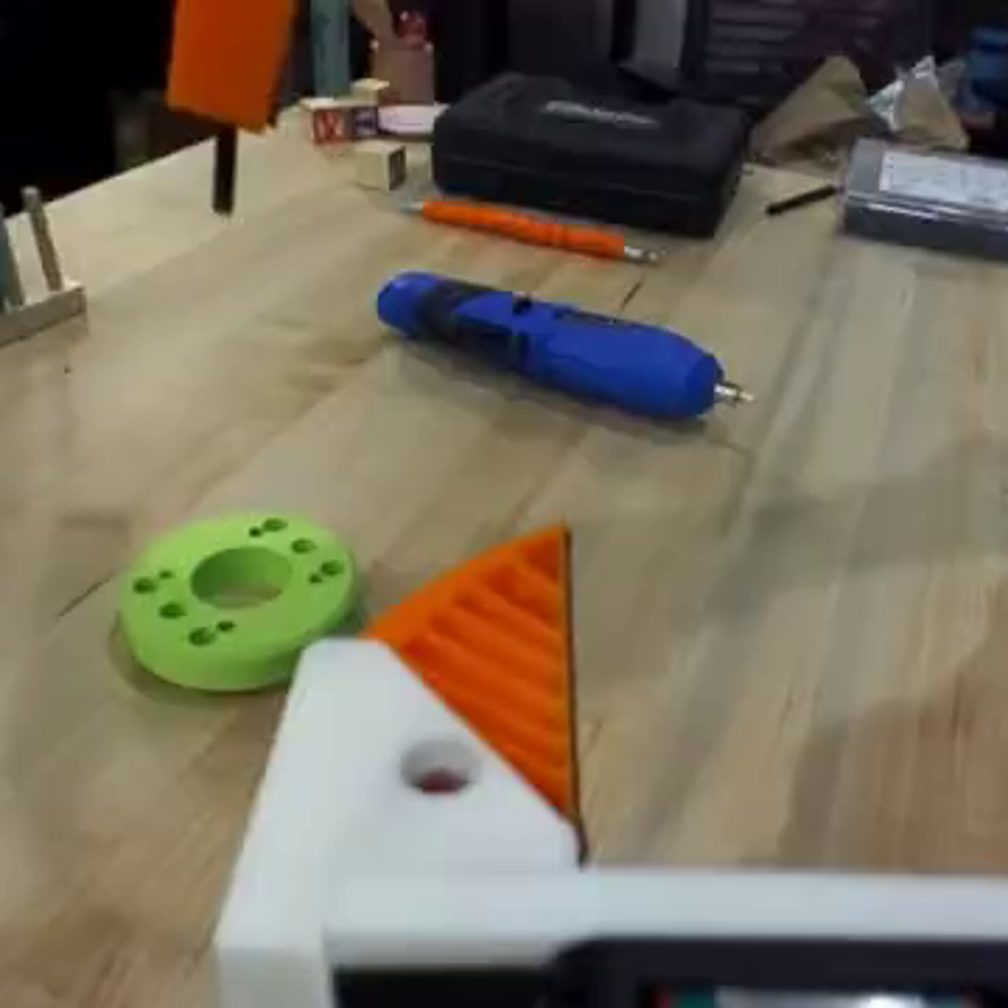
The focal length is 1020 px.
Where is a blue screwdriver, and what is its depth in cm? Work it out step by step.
Position in the image: (555, 343)
Endpoints: (378, 295), (742, 397)
Size in the image = sqrt((742 - 378)^2 + (397 - 295)^2) = 378 px
Physical size: about 22.1 cm
Depth = focal length * physical size / size in the image = 1020 * 22.1 / 378 = 59.6 cm
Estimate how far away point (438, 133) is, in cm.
80.3
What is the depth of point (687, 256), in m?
0.756
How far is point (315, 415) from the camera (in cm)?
53.4
